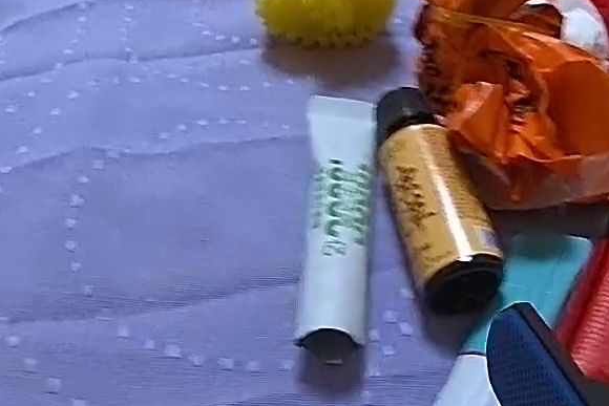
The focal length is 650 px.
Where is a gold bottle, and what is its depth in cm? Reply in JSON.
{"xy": [432, 213], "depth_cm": 16.3}
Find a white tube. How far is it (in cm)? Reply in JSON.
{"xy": [334, 218], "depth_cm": 17.1}
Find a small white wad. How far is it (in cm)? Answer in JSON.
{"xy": [585, 23], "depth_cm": 18.1}
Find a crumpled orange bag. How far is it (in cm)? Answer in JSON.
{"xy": [532, 95], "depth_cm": 16.8}
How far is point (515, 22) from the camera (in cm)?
17.6
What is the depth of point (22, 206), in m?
0.19
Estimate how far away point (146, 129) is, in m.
0.22
